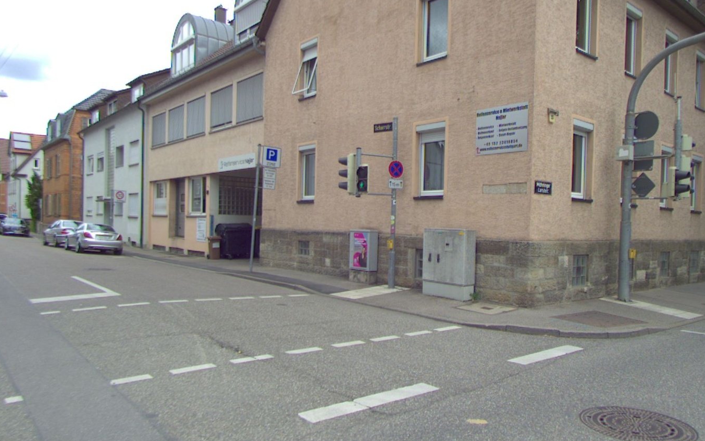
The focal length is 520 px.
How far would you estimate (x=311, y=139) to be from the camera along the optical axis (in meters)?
15.4

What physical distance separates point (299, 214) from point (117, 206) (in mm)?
20221

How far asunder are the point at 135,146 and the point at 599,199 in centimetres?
2450

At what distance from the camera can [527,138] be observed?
9919 mm

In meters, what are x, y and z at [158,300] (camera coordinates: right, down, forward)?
(-3.58, 1.41, 9.58)

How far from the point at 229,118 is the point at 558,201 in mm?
13614

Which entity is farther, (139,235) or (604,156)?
(139,235)

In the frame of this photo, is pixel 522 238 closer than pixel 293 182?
Yes

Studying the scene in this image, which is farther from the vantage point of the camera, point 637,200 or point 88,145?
point 88,145

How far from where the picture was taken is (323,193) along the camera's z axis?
14872mm

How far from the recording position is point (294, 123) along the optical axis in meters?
16.1

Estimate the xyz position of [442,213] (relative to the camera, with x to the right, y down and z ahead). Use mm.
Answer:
(1992, -153, 11514)

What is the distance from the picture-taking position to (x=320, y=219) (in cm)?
1503

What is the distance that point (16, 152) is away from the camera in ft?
213

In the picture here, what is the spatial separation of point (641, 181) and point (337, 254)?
7548 millimetres

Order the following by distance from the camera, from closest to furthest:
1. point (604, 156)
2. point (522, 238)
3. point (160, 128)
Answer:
1. point (522, 238)
2. point (604, 156)
3. point (160, 128)

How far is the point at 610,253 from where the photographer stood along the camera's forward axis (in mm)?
11792

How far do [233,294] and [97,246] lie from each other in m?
14.1

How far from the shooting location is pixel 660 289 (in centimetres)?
1314

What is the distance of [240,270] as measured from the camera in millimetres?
15857

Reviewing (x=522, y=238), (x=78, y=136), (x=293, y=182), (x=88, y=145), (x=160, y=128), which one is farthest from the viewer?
(x=78, y=136)

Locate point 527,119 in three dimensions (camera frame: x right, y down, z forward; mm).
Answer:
(3331, -1846, 9947)

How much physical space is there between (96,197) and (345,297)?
29380 mm
